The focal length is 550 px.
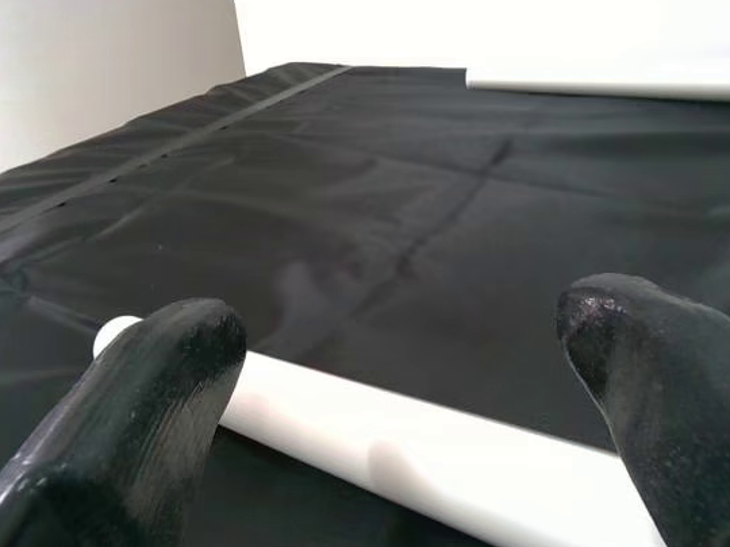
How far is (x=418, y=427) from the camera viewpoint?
17.0 centimetres

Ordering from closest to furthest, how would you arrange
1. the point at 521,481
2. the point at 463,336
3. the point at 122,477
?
the point at 122,477 → the point at 521,481 → the point at 463,336

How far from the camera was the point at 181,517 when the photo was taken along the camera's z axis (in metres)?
0.076

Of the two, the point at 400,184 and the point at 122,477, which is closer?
the point at 122,477

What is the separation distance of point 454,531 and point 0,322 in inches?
10.76

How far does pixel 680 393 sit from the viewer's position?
0.069 metres

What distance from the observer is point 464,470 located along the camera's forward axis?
0.157 metres

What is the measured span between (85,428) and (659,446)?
0.235 feet

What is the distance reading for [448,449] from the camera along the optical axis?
162mm

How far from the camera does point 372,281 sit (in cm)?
30.1

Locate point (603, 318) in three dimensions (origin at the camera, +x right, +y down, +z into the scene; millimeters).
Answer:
(38, 7, 87)

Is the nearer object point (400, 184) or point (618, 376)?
point (618, 376)

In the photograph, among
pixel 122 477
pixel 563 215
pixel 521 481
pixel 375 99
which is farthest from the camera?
pixel 375 99

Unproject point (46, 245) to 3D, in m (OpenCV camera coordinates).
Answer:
(-0.223, -0.020, 0.380)

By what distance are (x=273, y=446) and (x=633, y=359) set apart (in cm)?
14.0

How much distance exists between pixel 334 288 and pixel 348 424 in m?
0.130

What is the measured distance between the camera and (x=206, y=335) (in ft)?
0.274

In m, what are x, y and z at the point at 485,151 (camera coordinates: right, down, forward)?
(0.105, -0.106, 0.475)

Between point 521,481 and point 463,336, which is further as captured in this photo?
point 463,336

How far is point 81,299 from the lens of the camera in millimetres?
315

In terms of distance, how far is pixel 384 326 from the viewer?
26.7cm

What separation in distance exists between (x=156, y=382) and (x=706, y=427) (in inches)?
2.63

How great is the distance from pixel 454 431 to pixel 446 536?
0.106 ft
